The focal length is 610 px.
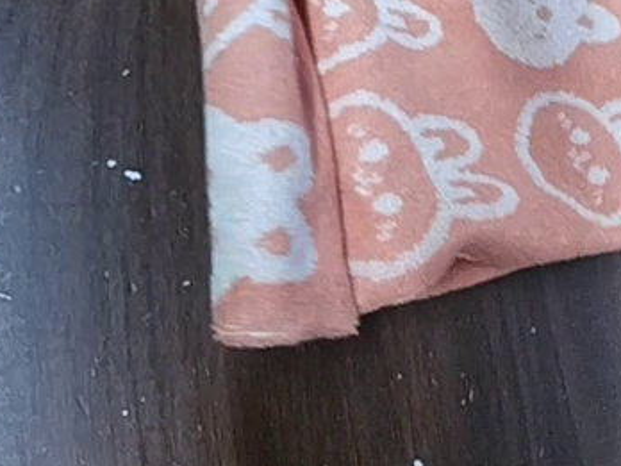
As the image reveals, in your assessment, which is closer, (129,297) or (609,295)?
(129,297)

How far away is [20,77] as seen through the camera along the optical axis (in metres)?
0.17

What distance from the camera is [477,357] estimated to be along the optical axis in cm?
18.5

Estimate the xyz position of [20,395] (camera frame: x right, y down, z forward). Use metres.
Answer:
(-0.081, 0.048, 0.154)

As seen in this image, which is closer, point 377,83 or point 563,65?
point 377,83

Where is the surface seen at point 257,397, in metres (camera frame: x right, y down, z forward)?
(-0.014, 0.047, 0.169)

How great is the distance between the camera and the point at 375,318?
18.0 centimetres

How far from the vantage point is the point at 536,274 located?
19.4 centimetres

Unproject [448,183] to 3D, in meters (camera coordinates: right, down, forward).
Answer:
(0.039, -0.014, 0.168)

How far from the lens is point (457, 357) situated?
0.603 ft

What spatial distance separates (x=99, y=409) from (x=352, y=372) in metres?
0.07

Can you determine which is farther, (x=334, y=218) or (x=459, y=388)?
(x=459, y=388)

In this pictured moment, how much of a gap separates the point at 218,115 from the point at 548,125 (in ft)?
0.36

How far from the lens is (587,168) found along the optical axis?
18.6 centimetres

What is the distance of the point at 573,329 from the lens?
0.638ft

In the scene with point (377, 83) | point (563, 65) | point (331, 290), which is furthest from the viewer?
point (563, 65)

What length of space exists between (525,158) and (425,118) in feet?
0.12

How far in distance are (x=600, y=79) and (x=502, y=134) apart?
5.3 cm

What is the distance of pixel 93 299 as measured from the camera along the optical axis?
0.533 ft

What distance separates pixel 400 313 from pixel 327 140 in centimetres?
5.8

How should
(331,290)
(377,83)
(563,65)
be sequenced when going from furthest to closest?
(563,65), (377,83), (331,290)

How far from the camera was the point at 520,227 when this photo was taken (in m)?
0.17

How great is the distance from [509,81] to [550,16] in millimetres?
37
